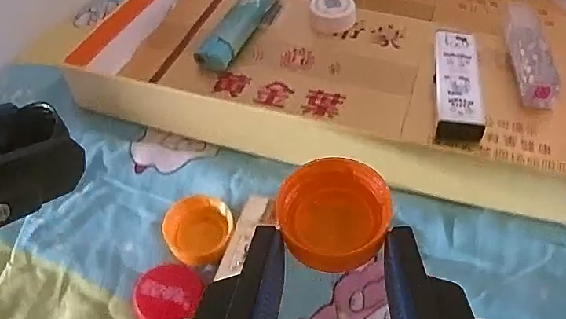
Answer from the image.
### If a printer prints this photo starting from its top edge, which of the red cap located at (169, 291) or the orange cap located at (335, 209) gets printed first?
The orange cap.

### Which of the orange cap located at (335, 209) or the red cap located at (169, 291) does not have the other one to its right, from the camera's view?
The orange cap.

### Imagine wiping the image blank with a sideways stroke beginning at the right border. Does the red cap located at (169, 291) vanish ahead of the centre point?
No.

